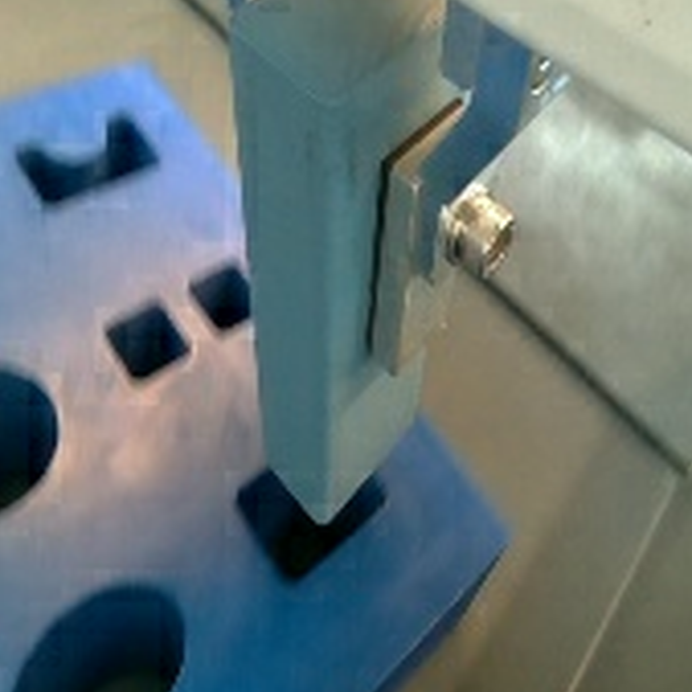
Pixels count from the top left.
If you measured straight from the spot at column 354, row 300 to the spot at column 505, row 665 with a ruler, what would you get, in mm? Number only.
149
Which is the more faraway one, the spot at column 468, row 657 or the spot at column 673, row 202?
spot at column 673, row 202
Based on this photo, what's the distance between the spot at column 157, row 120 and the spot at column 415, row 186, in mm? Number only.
188
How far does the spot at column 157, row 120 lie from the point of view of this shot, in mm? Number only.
275
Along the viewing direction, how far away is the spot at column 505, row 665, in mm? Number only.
235
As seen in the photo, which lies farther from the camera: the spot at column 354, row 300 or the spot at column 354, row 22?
spot at column 354, row 300
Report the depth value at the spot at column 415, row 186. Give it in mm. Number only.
119
